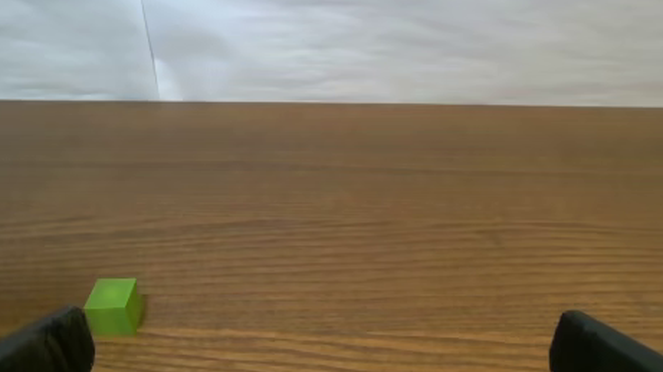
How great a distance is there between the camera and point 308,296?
0.33m

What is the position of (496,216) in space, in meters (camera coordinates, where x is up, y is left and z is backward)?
(-0.027, -0.146, -0.418)

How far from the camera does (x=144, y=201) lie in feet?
1.41

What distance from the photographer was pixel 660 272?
1.190 feet

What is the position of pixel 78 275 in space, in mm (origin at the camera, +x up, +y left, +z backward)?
(-67, 191, -347)

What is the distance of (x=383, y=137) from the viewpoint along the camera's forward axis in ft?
1.78

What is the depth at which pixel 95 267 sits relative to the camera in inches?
13.92

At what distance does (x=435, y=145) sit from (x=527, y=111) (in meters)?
0.17

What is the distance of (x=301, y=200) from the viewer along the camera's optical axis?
17.11 inches

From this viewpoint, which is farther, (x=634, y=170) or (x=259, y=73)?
(x=259, y=73)

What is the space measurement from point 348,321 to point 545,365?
0.12 meters

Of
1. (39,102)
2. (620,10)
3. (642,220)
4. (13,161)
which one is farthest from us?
(39,102)

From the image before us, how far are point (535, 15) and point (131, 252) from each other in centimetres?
51.2

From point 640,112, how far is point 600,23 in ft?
0.43

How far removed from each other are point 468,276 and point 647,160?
29.7 centimetres

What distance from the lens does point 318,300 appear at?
1.086 ft

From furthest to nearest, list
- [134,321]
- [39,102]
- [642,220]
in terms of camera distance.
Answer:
1. [39,102]
2. [642,220]
3. [134,321]

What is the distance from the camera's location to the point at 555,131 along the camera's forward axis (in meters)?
0.56

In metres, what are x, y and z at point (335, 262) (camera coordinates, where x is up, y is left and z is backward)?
(-0.059, -0.003, -0.364)

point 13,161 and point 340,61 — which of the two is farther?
point 340,61

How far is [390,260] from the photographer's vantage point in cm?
36.7

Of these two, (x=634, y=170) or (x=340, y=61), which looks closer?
(x=634, y=170)

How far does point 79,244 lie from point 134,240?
1.70 inches
